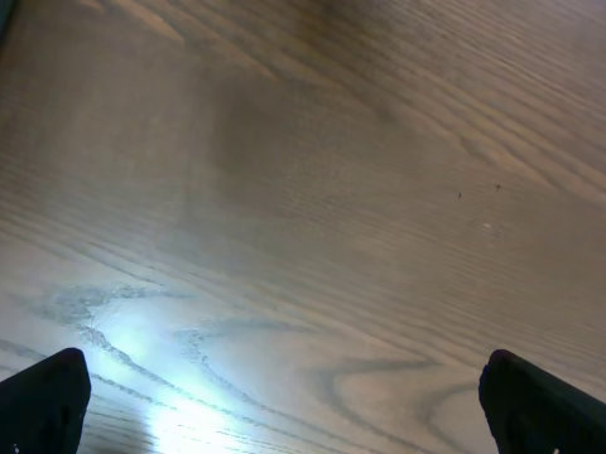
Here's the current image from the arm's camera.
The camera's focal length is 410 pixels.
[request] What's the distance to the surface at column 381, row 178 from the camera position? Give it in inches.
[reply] 13.6
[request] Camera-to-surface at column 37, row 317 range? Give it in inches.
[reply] 11.3
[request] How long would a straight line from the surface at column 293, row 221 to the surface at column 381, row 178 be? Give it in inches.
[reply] 3.3
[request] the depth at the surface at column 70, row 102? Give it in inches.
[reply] 11.4
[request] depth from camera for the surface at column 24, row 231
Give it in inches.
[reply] 11.2
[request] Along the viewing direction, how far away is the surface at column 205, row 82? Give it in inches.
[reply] 12.2
